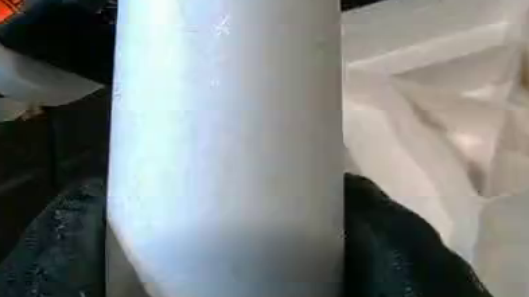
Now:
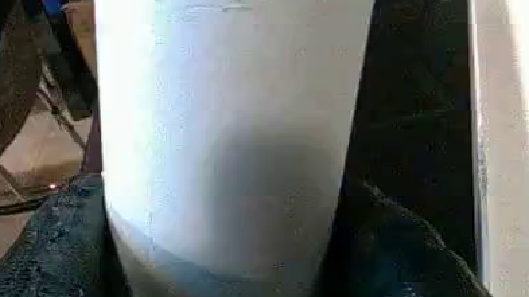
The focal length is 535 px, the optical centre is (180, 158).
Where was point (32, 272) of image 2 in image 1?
on the gripper
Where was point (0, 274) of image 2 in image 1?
on the gripper
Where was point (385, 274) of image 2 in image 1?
on the gripper
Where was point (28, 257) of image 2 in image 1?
on the gripper
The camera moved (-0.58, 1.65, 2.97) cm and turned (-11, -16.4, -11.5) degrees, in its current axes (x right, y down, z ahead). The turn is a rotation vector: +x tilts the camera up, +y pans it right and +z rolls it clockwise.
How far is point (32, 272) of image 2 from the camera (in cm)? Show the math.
Match in image 1: it moves with the camera, so can't triangulate
Depth by eye ~ 7.3 cm
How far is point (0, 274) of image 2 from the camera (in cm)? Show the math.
Match in image 1: it moves with the camera, so can't triangulate
Depth by eye ~ 7.4 cm
